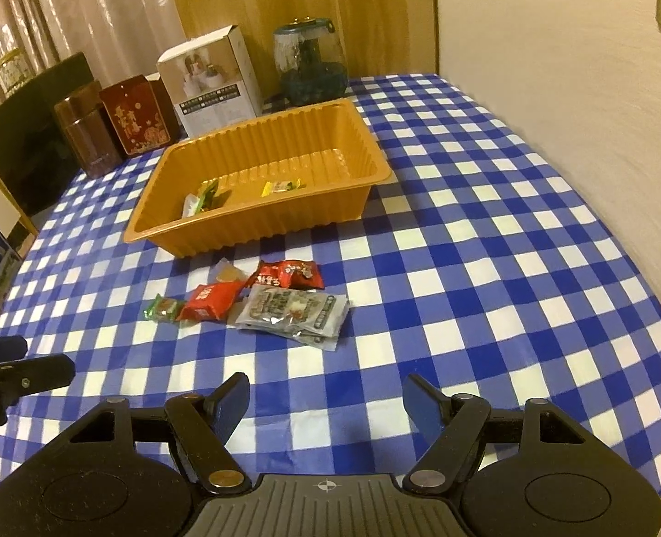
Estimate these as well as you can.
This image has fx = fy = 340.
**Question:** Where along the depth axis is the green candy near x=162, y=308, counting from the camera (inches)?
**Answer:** 12.0

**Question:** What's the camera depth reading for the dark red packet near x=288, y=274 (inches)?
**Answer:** 11.5

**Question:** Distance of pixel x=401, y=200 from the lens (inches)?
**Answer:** 14.6

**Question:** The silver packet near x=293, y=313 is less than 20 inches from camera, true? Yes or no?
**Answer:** yes

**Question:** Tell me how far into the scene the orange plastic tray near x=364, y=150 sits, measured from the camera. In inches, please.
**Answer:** 13.5

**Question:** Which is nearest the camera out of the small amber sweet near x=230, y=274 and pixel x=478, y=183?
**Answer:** small amber sweet near x=230, y=274

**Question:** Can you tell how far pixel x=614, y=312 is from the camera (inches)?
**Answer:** 9.2

